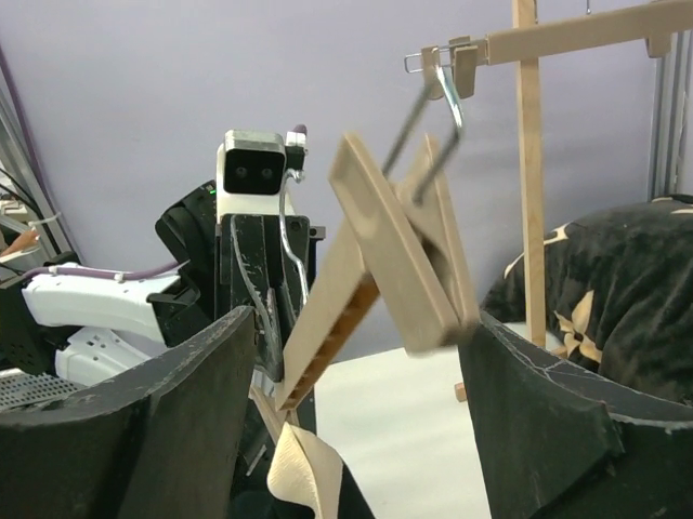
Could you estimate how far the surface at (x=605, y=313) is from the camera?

~597mm.

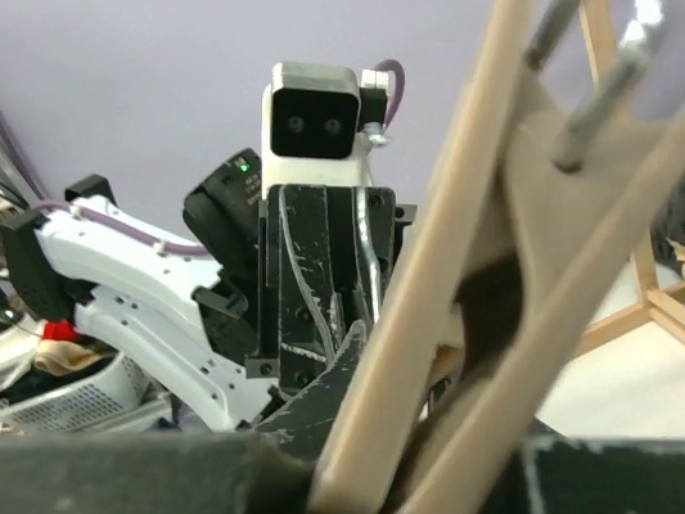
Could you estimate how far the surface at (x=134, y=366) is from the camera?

~969mm.

